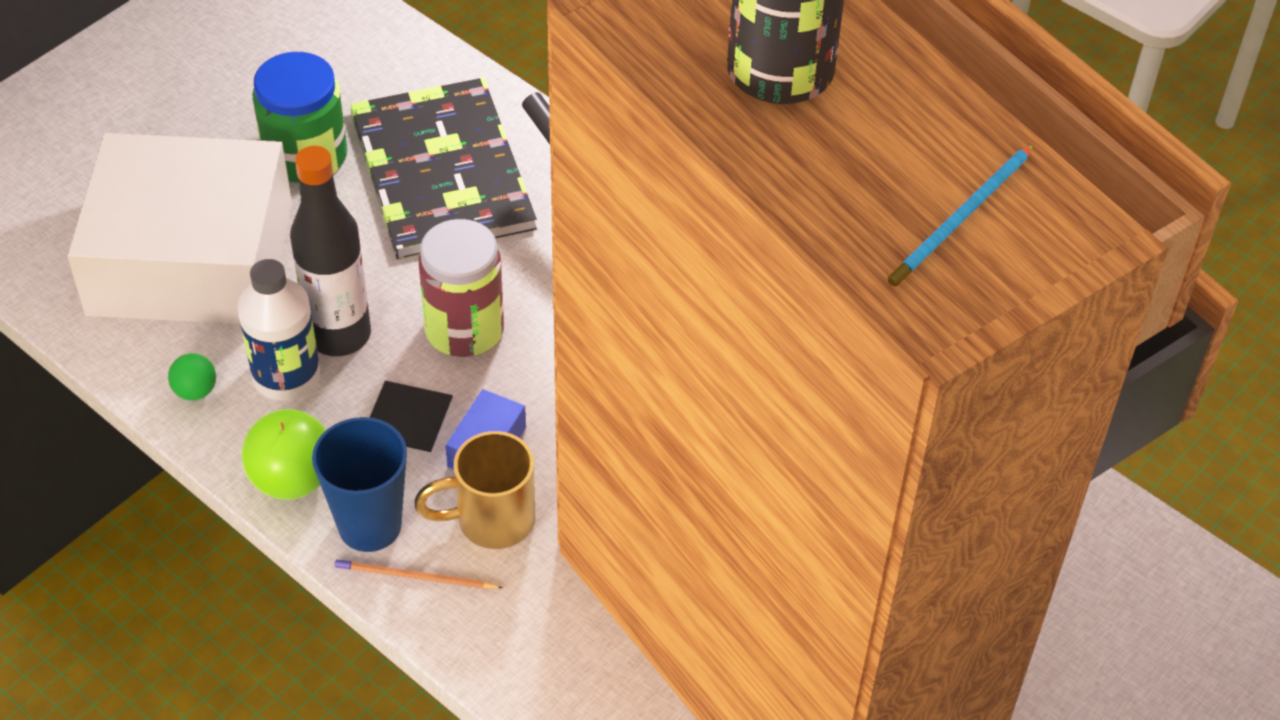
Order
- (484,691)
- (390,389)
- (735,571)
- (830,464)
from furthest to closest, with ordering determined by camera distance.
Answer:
1. (390,389)
2. (484,691)
3. (735,571)
4. (830,464)

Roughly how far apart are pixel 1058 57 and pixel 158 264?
90.1cm

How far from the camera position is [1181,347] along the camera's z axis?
137.6 centimetres

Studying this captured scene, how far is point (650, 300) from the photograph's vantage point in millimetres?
1361

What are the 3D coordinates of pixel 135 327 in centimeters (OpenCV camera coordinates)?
(-46.9, -3.0, 191.3)

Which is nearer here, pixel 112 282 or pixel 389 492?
pixel 389 492

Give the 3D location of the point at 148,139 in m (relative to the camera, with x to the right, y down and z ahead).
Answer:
(-0.464, -0.208, 1.944)

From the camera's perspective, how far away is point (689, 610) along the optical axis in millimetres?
1570

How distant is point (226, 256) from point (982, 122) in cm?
85.3

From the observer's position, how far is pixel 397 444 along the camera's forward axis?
5.643 ft

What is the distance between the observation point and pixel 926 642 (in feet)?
4.479

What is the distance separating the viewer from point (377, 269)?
6.440 ft

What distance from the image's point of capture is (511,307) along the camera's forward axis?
1.937 meters

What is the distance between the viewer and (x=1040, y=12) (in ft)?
10.892

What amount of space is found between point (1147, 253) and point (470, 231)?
0.805 metres

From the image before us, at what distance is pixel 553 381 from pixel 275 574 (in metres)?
0.878

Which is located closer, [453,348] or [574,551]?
[574,551]
